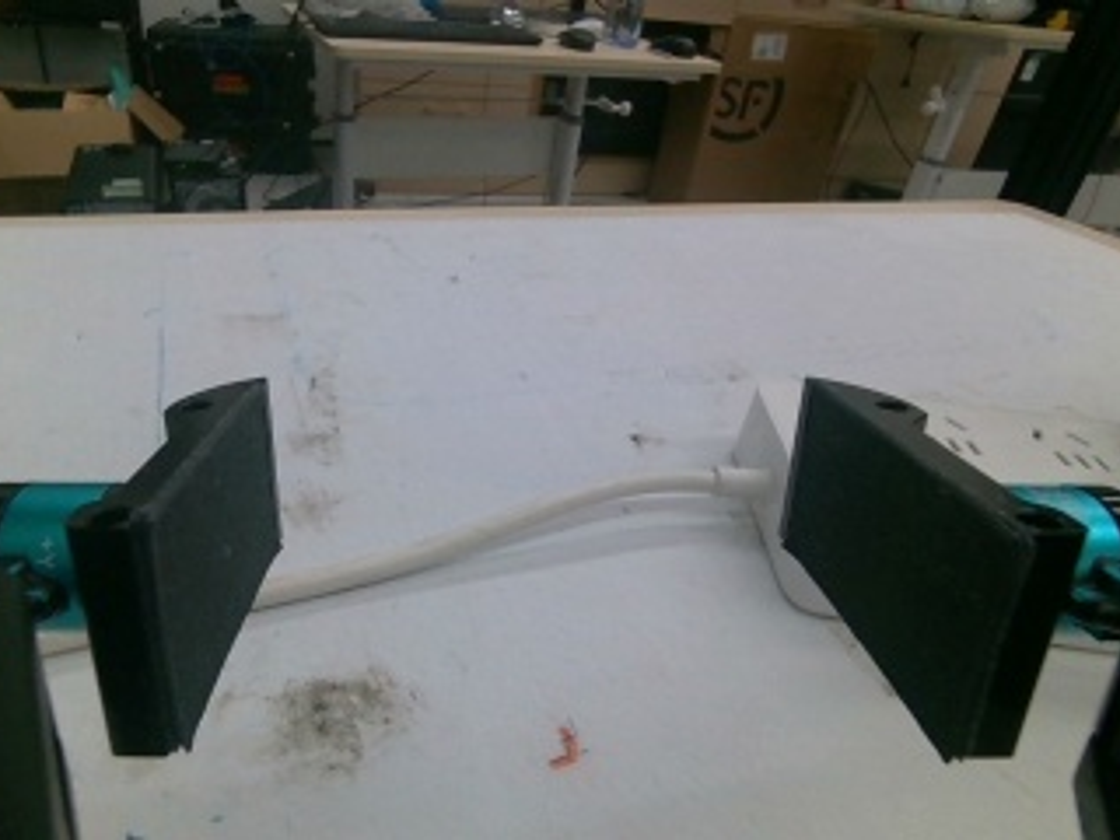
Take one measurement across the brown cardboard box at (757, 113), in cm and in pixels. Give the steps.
True size ≈ 62.3 cm
Edge pixels: (672, 92), (839, 134)
Apparent size = √((839 - 672)² + (134 - 92)²) = 172 px
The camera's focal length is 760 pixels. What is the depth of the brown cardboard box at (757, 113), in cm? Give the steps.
Distance = focal length · true size / apparent size = 760 · 62.3 / 172 = 275.3 cm
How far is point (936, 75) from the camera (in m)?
2.44
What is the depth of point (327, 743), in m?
0.17
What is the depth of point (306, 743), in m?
0.17
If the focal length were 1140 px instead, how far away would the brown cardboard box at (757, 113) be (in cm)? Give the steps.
Distance = focal length · true size / apparent size = 1140 · 62.3 / 172 = 412.9 cm
